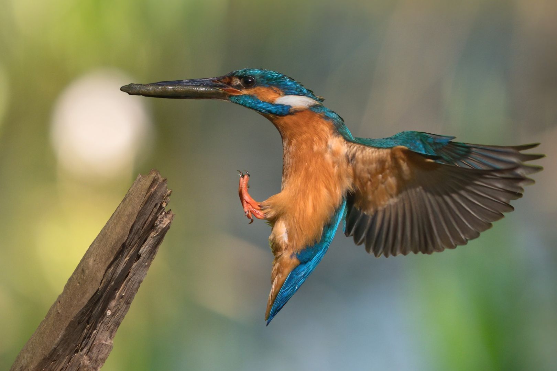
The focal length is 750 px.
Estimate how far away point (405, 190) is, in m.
0.28
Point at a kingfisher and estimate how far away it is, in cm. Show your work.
Pixel: (358, 178)
Opposite edges: (121, 88), (502, 215)
Size in pixels = √((502 - 121)² + (215 - 88)²) = 402 px
Real size ≈ 15.2 cm
Depth = focal length × real size / size in pixels = 750 × 15.2 / 402 = 28.4 cm
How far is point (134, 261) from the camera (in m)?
0.28
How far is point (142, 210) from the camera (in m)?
0.27
